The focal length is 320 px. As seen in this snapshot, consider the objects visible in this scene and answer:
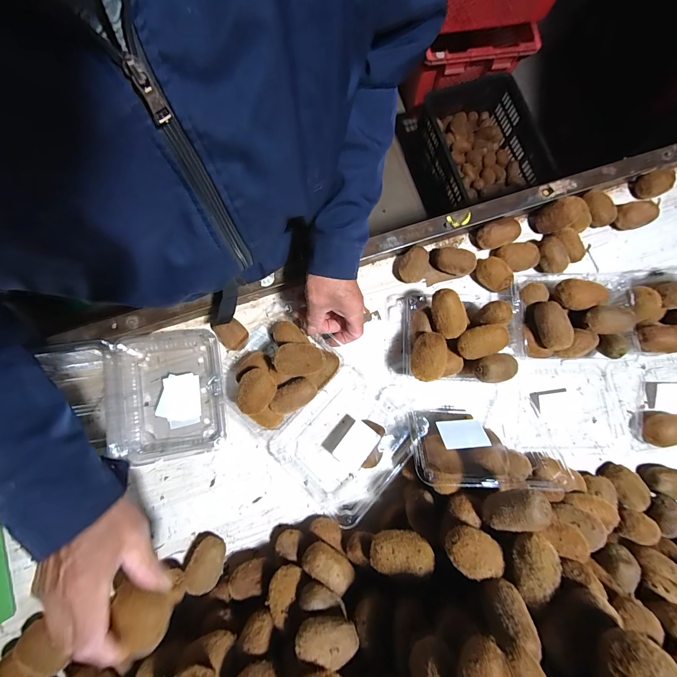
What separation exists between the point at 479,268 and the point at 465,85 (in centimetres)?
114.4

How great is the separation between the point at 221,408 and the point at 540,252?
0.522 meters

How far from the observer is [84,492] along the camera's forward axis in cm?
30.0

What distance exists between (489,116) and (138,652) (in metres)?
1.667

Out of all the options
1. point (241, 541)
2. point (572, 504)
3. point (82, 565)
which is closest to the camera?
point (82, 565)

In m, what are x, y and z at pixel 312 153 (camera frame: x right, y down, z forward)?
(-0.022, -0.156, 0.268)

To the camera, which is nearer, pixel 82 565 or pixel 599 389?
pixel 82 565

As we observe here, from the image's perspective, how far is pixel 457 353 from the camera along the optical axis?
1.427ft

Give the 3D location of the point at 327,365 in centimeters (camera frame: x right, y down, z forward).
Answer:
(-1.5, 3.6, 43.5)

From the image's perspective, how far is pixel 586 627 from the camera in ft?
0.882

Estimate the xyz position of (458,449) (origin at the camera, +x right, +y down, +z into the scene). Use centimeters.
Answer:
(14.6, 13.5, 38.9)

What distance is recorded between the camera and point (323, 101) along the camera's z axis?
24.0 cm

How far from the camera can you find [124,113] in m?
0.171

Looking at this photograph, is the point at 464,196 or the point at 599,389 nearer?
the point at 599,389

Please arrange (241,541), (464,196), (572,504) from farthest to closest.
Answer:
(464,196)
(241,541)
(572,504)

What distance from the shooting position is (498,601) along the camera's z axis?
0.958 feet

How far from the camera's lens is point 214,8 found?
0.505 feet

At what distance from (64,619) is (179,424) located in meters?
0.212

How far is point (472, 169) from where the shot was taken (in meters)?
1.163

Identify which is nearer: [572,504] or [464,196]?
[572,504]

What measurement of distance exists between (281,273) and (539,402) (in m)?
0.417

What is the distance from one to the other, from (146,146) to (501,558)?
0.451 m

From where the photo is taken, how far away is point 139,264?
0.262m
